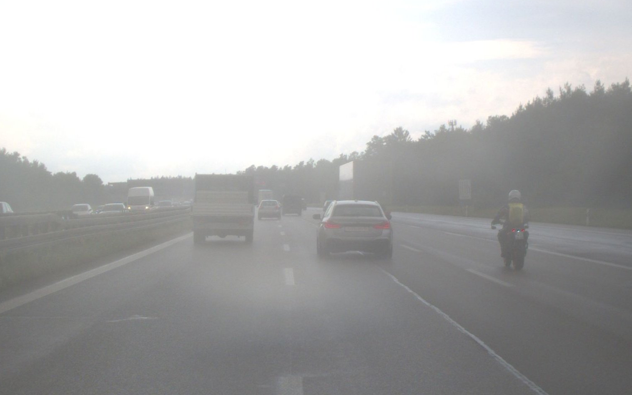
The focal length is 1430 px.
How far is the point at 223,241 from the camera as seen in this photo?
45.4m

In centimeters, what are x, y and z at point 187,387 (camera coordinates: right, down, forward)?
(-107, 156, 1183)

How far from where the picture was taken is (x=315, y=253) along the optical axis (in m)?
34.0

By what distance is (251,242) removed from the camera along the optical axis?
149 feet

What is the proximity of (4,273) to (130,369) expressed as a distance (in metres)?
11.1

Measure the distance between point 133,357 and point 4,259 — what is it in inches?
402

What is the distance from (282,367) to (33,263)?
46.3 feet

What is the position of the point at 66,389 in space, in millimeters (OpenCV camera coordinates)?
(-2022, 1543, 11510)

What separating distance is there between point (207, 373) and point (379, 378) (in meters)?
1.57

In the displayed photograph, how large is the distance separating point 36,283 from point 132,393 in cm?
1446

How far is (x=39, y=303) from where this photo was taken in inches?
819

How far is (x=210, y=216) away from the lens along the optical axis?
45192mm

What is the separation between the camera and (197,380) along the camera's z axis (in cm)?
1195

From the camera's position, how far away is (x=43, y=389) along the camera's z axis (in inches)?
454

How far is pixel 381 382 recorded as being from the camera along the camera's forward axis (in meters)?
12.2

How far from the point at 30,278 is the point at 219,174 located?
23084mm

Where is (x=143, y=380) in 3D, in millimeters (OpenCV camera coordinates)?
(-1487, 1568, 12271)

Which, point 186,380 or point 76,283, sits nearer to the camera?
point 186,380

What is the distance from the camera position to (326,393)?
11.6 m
